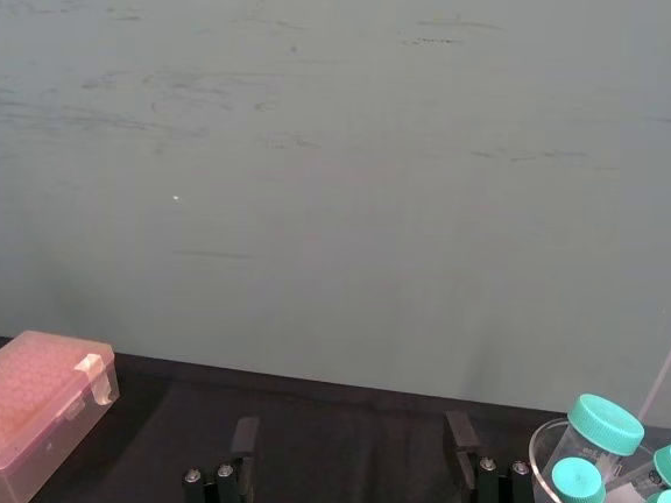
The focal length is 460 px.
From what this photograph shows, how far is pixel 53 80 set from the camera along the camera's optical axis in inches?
24.23

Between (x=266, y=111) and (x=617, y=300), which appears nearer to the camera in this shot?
(x=266, y=111)

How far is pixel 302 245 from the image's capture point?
67.2 cm

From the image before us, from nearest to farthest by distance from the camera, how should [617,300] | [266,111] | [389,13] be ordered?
1. [389,13]
2. [266,111]
3. [617,300]

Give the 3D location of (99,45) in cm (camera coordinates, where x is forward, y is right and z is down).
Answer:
(58.8, -30.3, -26.4)

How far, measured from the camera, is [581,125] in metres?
0.55

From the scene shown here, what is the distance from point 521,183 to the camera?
59.3 centimetres

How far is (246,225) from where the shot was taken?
0.67 metres

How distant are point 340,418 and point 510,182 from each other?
0.38 m

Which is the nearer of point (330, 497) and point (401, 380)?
point (330, 497)

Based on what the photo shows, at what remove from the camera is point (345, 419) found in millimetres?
379

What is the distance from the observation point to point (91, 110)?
0.63m

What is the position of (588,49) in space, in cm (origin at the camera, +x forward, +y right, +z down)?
(52.1, 28.2, -22.5)

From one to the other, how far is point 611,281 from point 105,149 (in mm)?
730

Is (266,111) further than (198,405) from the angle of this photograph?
Yes

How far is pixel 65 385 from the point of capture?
324 millimetres

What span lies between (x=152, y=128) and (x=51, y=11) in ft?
0.59

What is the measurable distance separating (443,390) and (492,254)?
0.26 m

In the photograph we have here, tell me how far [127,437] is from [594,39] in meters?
0.61

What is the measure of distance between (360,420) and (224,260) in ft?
1.31

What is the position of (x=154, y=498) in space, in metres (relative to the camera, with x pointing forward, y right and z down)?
(0.305, -0.125, 0.171)

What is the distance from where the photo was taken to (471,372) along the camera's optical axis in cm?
73.2

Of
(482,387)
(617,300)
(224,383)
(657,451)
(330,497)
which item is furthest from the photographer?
(482,387)
